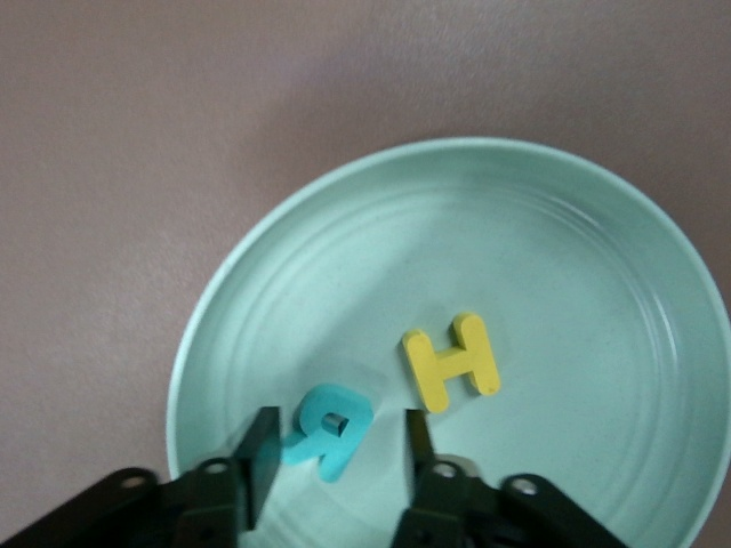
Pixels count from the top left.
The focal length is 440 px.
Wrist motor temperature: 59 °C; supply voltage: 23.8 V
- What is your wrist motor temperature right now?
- 59 °C
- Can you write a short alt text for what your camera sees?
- A robot gripper reaches over a pale green plate holding a yellow letter H and a blue letter R.
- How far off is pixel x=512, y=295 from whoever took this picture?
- About 7 inches.
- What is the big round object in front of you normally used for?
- It is normally used for serving or holding food.
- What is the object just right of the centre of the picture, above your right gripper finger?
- A yellow letter H
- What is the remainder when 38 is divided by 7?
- The remainder is 3, because 7 times 5 is 35.
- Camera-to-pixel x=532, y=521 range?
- About 4 inches.
